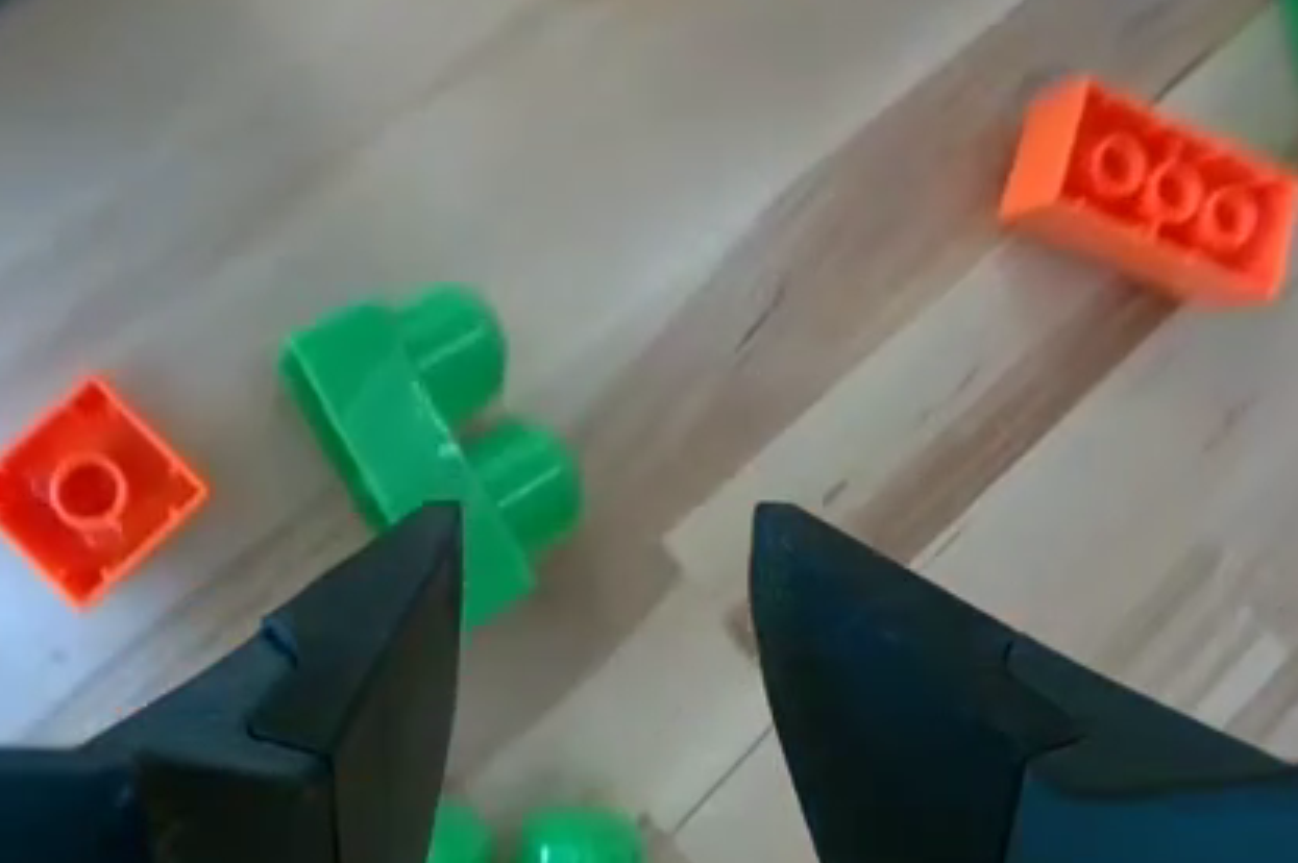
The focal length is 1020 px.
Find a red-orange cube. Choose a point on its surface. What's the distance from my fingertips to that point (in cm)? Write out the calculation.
Where the fingertips would meet: at (623, 555), depth ≈ 11.0 cm
Red-orange cube: at (89, 492), depth ≈ 18.8 cm
Forward = object depth - fingertip depth = 18.8 - 11.0 = 7.8 cm
Right of the fingertips ≈ -9.2 cm
Down from the fingertips ≈ 0.2 cm
Distance = √(forward² + right² + down²) = √(7.8² + (-9.2)² + 0.2²) = 12.1 cm
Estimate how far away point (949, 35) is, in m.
0.249
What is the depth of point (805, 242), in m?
0.237
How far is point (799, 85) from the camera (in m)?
0.240
